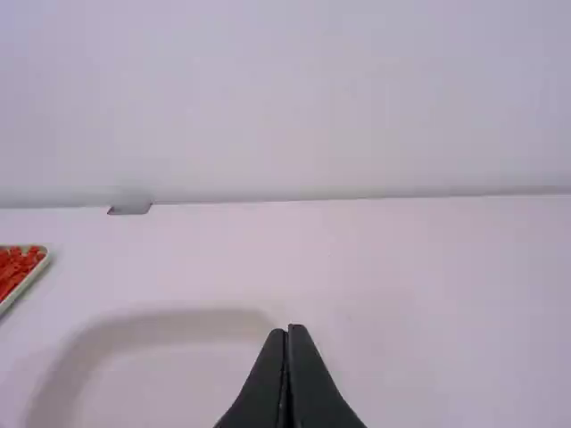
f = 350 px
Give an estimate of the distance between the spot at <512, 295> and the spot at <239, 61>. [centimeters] ~45.6 cm
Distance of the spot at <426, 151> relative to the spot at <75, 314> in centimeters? ~53.8 cm
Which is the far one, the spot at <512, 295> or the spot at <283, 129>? the spot at <283, 129>
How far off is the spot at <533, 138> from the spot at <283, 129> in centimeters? ~40.7 cm
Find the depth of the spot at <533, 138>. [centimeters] ~56.4 cm
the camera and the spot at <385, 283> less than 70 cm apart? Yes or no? yes
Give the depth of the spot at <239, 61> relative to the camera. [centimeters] ~49.6 cm
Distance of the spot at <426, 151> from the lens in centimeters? ~56.8 cm
